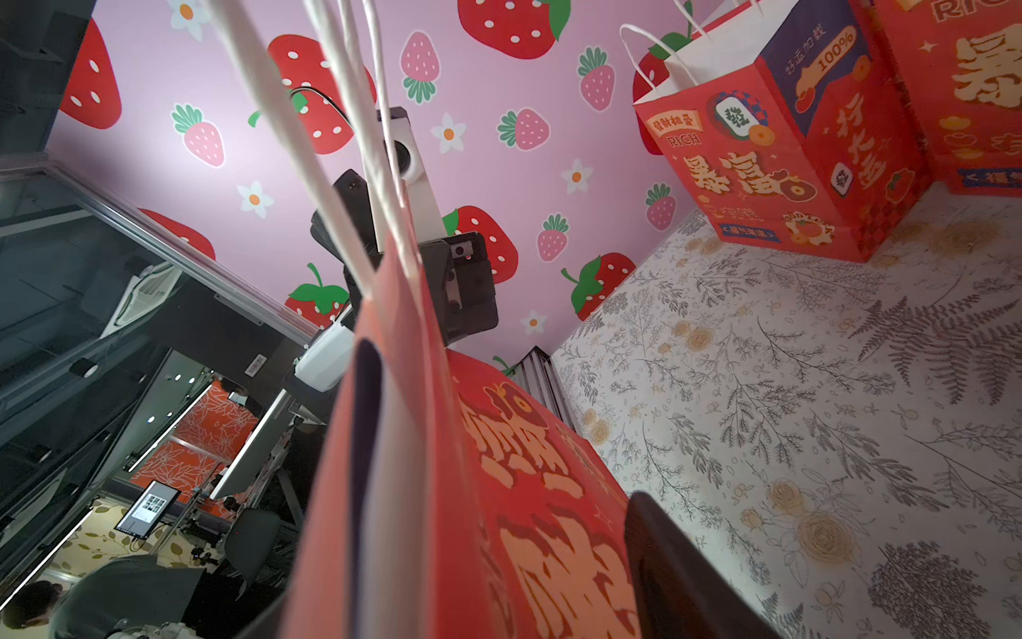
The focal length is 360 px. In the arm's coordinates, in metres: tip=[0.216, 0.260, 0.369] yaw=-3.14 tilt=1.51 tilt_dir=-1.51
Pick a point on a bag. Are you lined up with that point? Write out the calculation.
Bag: at (782, 127)
Spot straight below the gripper: below the picture
Error right in the picture ~ 0.227 m
Error up in the picture ~ 0.336 m
Picture right, in the arm's axes = (cos(yaw), sin(yaw)) = (cos(-3.14), sin(-3.14)) = (-1.000, -0.002)
Picture up, in the arm's axes = (-sin(yaw), cos(yaw)) = (0.002, -1.000)
Move = error right * picture right + error up * picture up = 0.227 * (-1.000, -0.002) + 0.336 * (0.002, -1.000) = (-0.226, -0.336) m
Goal = tip + move = (0.216, 0.260) + (-0.226, -0.336) = (-0.010, -0.076) m
Length of the move = sqrt((-0.226)**2 + (-0.336)**2) = 0.405 m
Lined up (within 0.02 m)? 0.405 >= 0.02, so no
